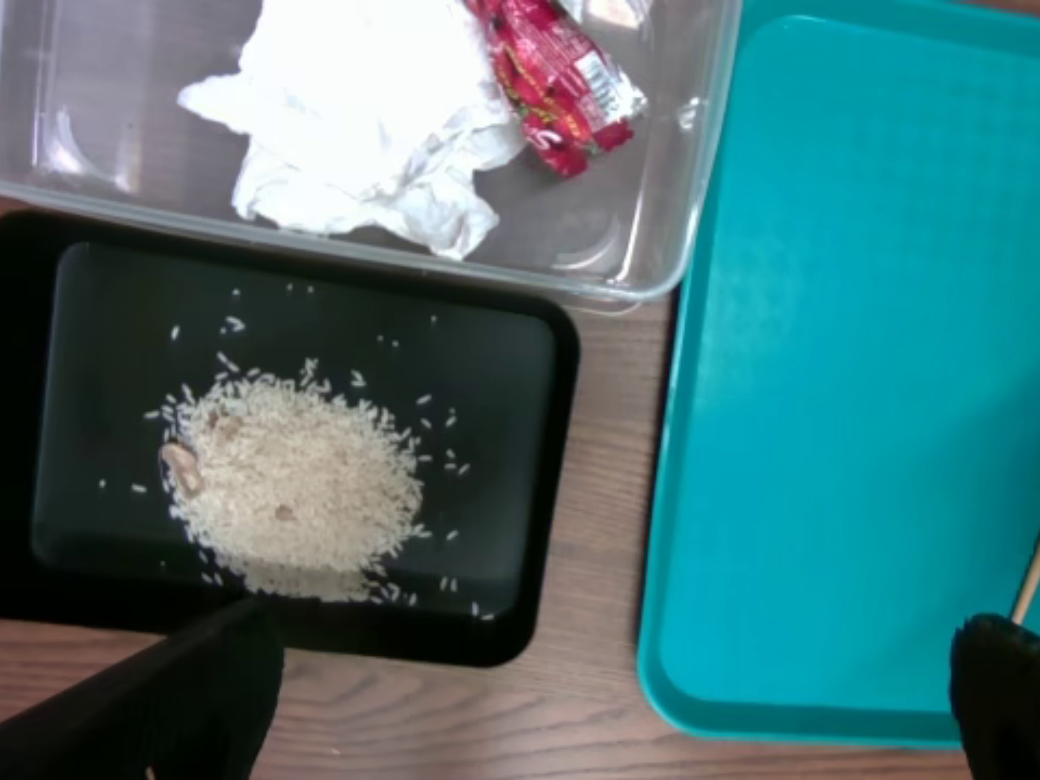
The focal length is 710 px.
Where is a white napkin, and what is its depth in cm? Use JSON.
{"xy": [365, 98], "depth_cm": 33.0}
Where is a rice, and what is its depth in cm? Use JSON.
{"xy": [302, 508], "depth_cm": 36.9}
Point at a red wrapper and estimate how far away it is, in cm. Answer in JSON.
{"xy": [577, 98], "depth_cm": 34.0}
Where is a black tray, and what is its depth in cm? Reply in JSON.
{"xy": [70, 551], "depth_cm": 36.0}
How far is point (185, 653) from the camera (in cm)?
7.6
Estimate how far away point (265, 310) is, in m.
0.358
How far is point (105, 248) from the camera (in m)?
0.346
